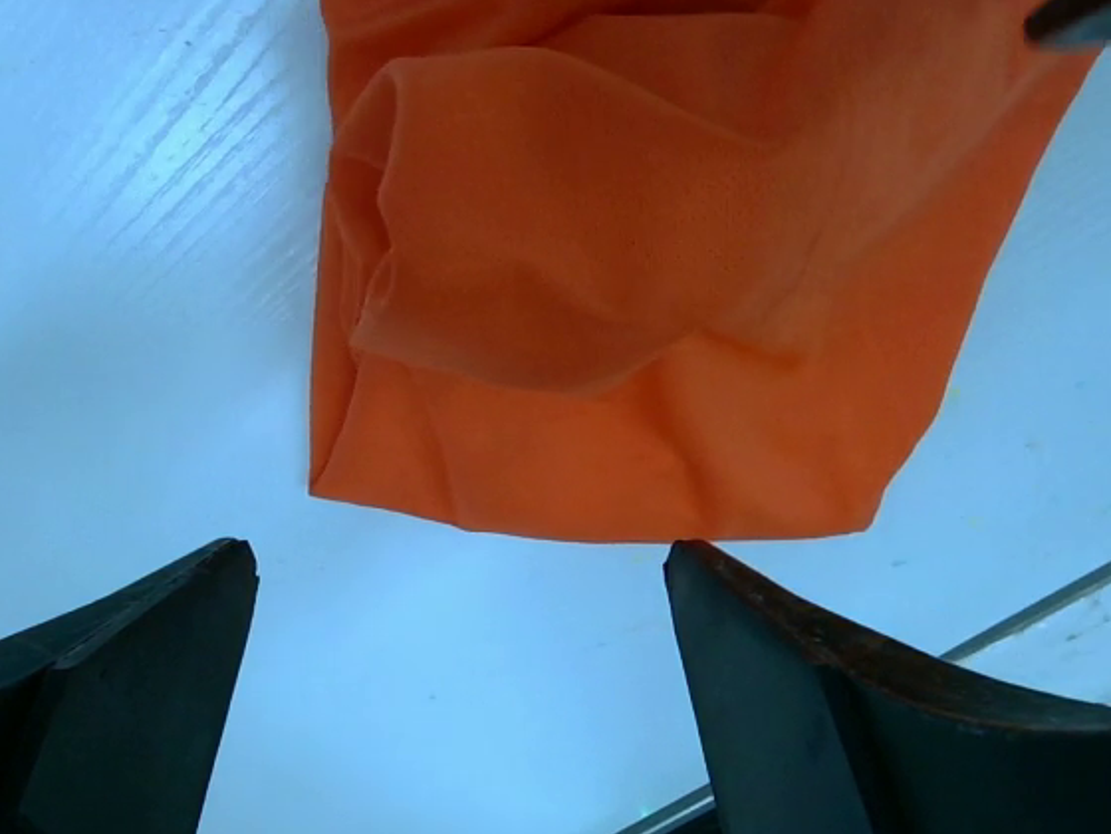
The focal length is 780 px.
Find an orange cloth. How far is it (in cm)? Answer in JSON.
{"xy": [663, 235], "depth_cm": 14.5}
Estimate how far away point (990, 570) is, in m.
0.352
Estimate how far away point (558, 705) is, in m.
0.375
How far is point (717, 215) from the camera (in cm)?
14.6
